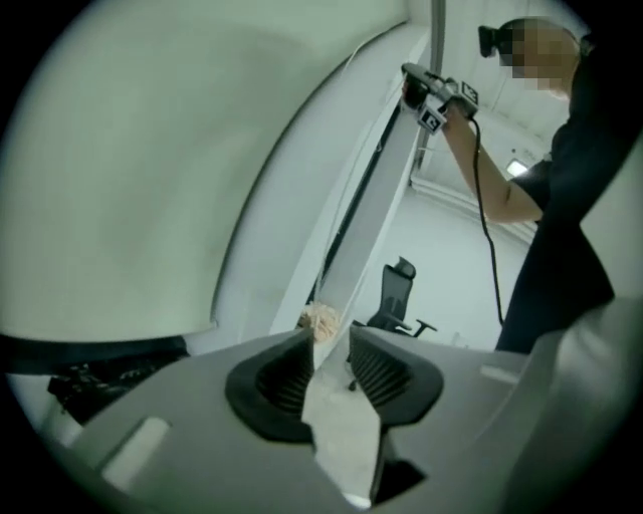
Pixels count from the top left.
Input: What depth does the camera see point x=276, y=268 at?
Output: 0.238m
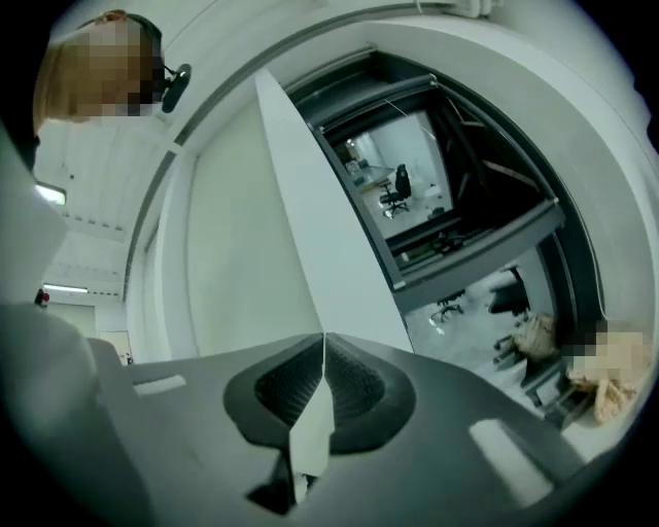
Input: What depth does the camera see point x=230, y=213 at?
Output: 0.498m
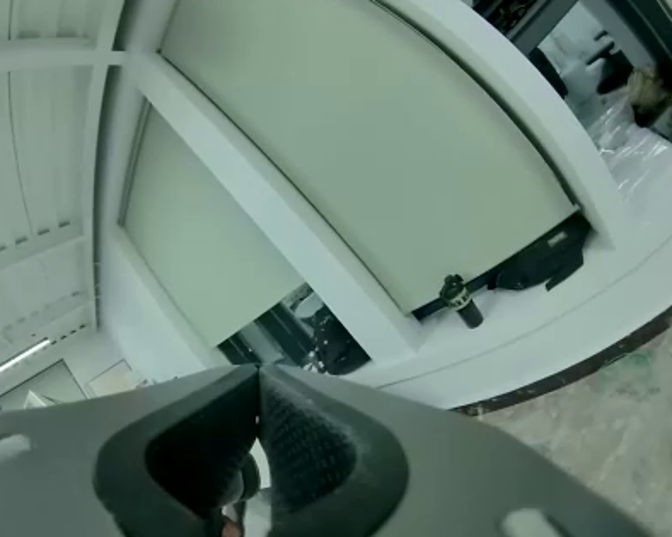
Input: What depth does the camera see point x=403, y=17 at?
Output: 0.618m
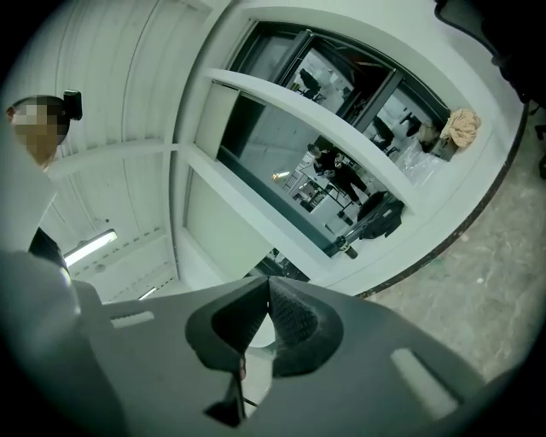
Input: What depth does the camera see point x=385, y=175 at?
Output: 0.541m
